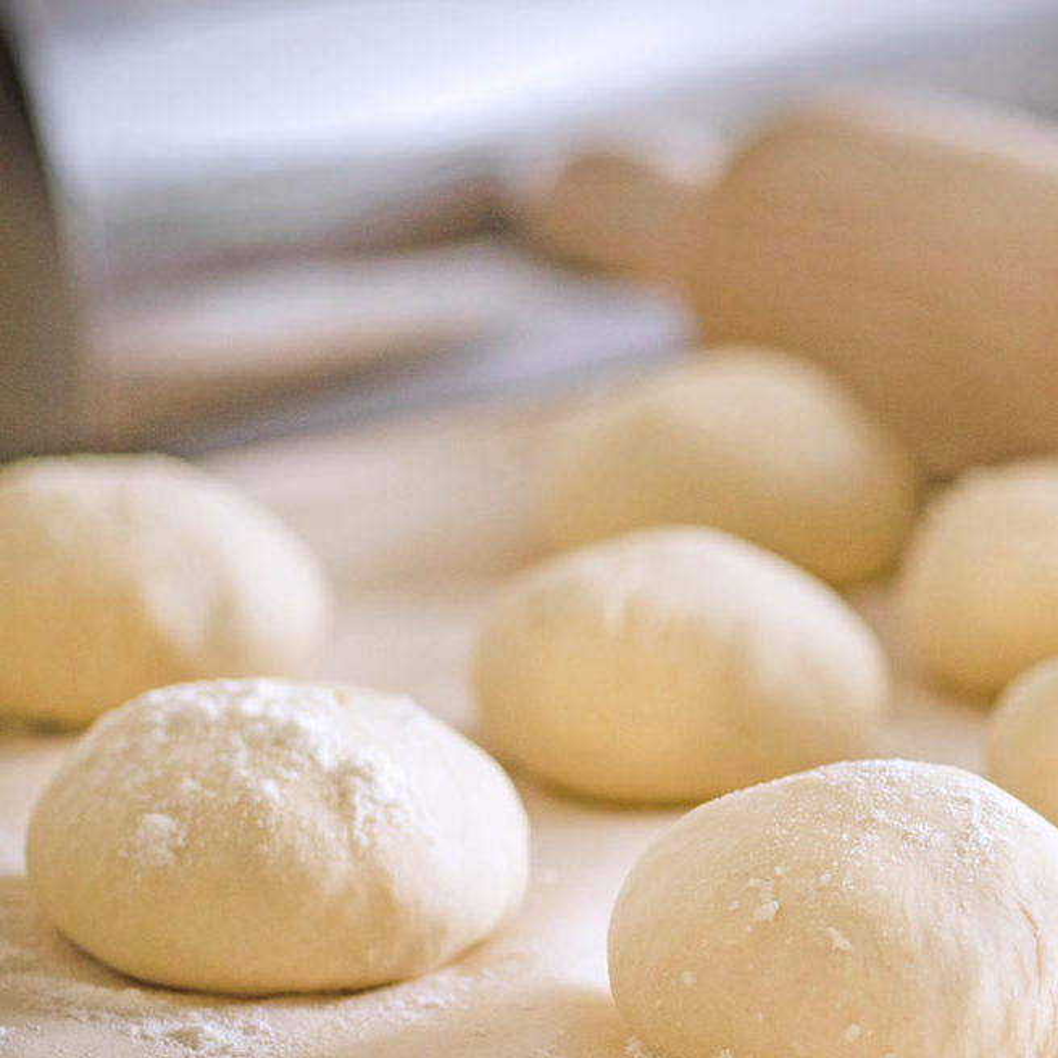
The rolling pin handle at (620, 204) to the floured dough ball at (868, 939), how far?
Just about 14.7 in.
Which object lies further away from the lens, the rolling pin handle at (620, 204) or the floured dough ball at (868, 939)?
The rolling pin handle, I'd say.
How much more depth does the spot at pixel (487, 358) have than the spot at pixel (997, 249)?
I'd say 4.8 in.
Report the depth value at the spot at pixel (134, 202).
About 29.7 in from the camera.
